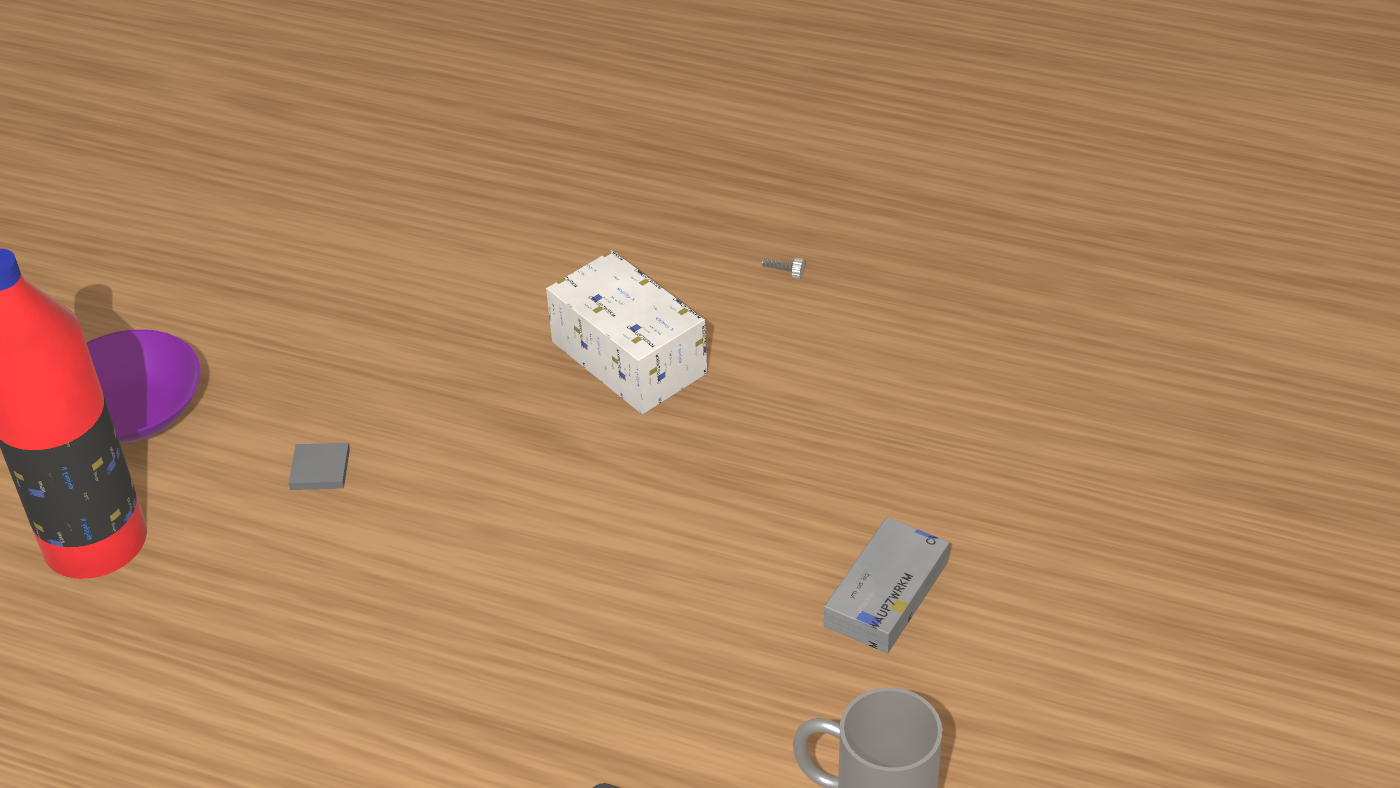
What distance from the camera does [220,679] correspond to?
5.382ft

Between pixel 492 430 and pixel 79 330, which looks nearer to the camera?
pixel 79 330

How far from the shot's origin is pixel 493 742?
1589 mm

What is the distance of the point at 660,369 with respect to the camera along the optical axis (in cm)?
181.7

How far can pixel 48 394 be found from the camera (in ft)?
5.173

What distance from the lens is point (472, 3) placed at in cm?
230.1

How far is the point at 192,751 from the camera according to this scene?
1592 millimetres

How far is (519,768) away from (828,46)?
3.167ft

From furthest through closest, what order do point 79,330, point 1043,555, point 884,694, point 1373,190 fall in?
point 1373,190 > point 1043,555 > point 79,330 > point 884,694

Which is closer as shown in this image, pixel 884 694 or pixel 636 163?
pixel 884 694

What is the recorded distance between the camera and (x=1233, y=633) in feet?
5.383

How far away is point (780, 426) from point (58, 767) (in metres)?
0.662

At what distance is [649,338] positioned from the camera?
1806 mm

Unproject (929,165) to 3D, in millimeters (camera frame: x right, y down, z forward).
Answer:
(230, -229, 2072)

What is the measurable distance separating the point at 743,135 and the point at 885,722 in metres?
0.802

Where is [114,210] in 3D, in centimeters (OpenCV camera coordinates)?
(-58.4, -18.3, 206.3)

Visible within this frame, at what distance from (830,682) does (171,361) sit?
2.248 feet

